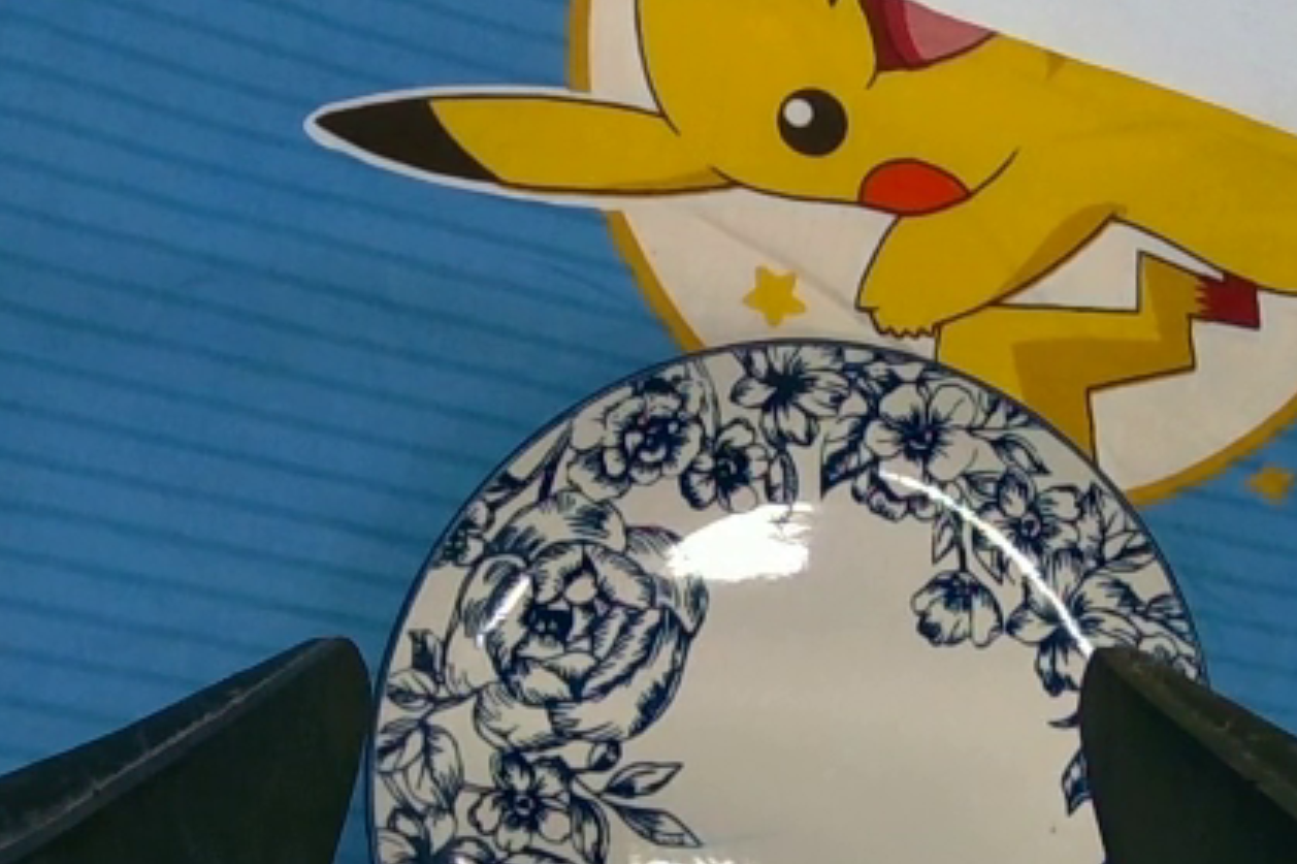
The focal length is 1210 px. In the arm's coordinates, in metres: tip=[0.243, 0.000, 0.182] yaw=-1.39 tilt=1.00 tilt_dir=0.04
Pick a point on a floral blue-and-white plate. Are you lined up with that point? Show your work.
Floral blue-and-white plate: pixel (781, 788)
Going straight down, the gripper lands at: (619, 659)
Error right in the picture: about 0.042 m
Error up in the picture: about -0.033 m
Picture right, in the arm's axes = (cos(yaw), sin(yaw)) = (cos(-1.39), sin(-1.39)) = (0.180, -0.984)
Picture up, in the arm's axes = (-sin(yaw), cos(yaw)) = (0.984, 0.180)
Move = error right * picture right + error up * picture up = 0.042 * (0.180, -0.984) + (-0.033) * (0.984, 0.180) = (-0.025, -0.047) m
Goal = tip + move = (0.243, 0.000) + (-0.025, -0.047) = (0.218, -0.047) m
Distance to move = sqrt((-0.025)^2 + (-0.047)^2) = 0.053 m
Lined up (within 0.02 m)? 0.053 >= 0.02, so no
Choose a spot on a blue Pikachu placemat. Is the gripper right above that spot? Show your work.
Blue Pikachu placemat: pixel (100, 391)
Going straight down, the gripper lands at: (619, 659)
Error right in the picture: about -0.127 m
Error up in the picture: about 0.064 m
Picture right, in the arm's axes = (cos(yaw), sin(yaw)) = (cos(-1.39), sin(-1.39)) = (0.180, -0.984)
Picture up, in the arm's axes = (-sin(yaw), cos(yaw)) = (0.984, 0.180)
Move = error right * picture right + error up * picture up = -0.127 * (0.180, -0.984) + 0.064 * (0.984, 0.180) = (0.040, 0.136) m
Goal = tip + move = (0.243, 0.000) + (0.040, 0.136) = (0.283, 0.136) m
Distance to move = sqrt(0.040^2 + 0.136^2) = 0.142 m
Lined up (within 0.02 m)? 0.142 >= 0.02, so no
